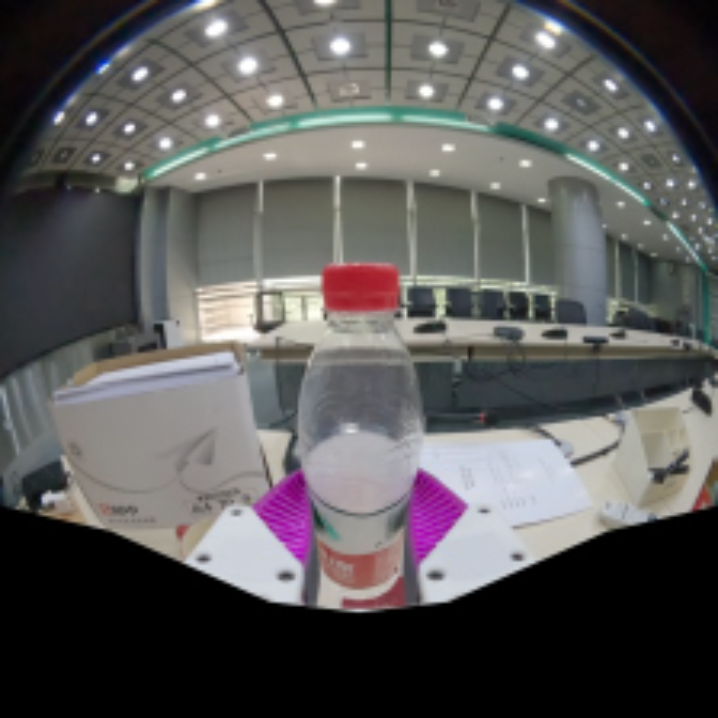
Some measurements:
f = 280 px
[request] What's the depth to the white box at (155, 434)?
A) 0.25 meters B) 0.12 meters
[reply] A
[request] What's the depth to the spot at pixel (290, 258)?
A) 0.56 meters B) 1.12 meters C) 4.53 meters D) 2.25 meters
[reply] C
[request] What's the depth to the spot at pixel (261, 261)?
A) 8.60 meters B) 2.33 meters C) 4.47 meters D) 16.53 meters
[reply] C
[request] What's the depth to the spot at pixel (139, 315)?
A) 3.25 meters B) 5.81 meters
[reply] A
